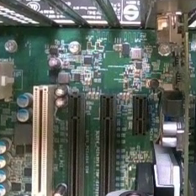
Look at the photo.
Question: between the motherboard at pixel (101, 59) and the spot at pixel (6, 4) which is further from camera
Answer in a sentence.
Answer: Of the motherboard at pixel (101, 59) and the spot at pixel (6, 4), the more remote from the camera is the motherboard at pixel (101, 59).

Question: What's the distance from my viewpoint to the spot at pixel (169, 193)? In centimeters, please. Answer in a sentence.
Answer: The spot at pixel (169, 193) sits 12.8 centimeters from the camera.

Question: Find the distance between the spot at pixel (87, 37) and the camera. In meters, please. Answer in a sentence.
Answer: The distance from the camera to the spot at pixel (87, 37) is 0.216 meters.

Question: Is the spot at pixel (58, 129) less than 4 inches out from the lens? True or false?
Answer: false

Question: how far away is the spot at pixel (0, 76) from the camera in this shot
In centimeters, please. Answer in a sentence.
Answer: Measured from the camera, the spot at pixel (0, 76) is 20.2 centimeters away.

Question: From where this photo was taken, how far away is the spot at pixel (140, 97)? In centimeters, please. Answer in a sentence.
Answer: Looking through the camera, the spot at pixel (140, 97) is about 20.5 centimeters away.

